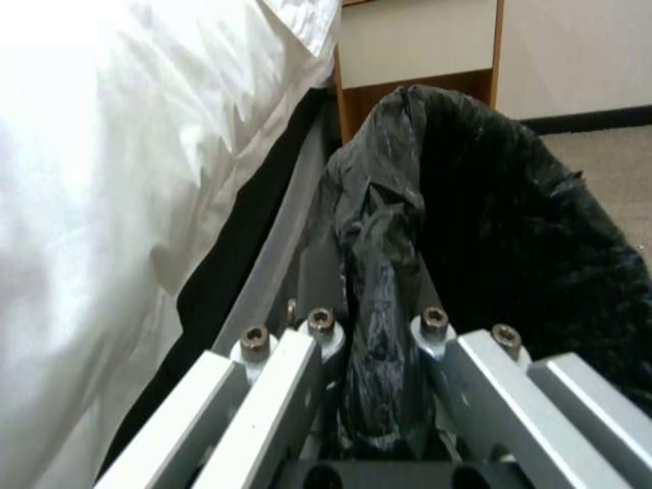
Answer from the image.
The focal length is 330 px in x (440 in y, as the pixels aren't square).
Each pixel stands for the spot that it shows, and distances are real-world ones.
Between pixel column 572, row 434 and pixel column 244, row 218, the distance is 52 centimetres.
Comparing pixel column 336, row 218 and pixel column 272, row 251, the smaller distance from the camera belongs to pixel column 336, row 218.
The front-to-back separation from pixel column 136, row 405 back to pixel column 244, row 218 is 23 centimetres.
